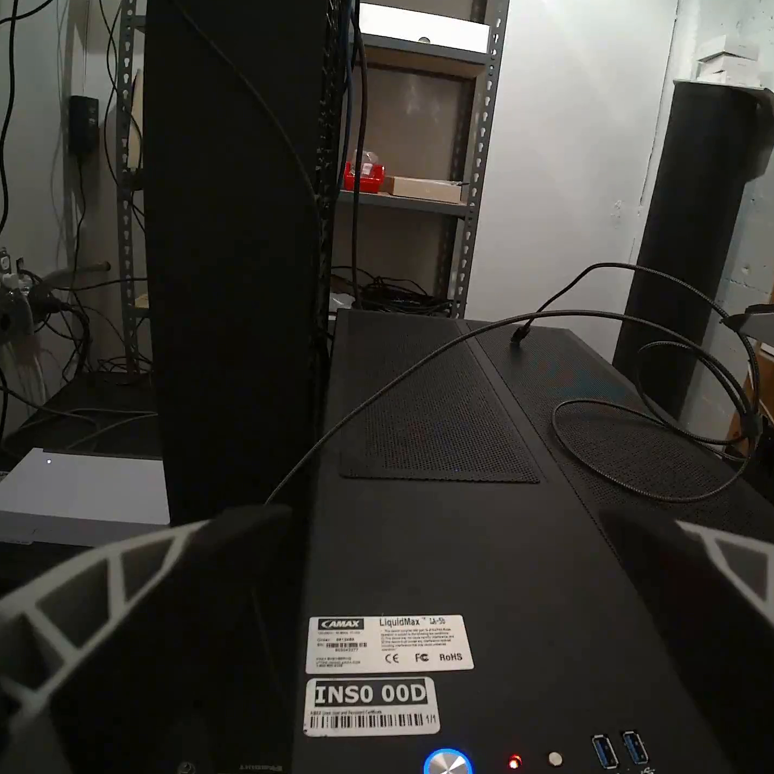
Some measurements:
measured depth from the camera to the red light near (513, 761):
17.8cm
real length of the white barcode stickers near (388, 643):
7.0cm
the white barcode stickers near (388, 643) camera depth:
22.2cm
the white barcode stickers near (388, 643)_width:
2.6cm
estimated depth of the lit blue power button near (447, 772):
17.2cm
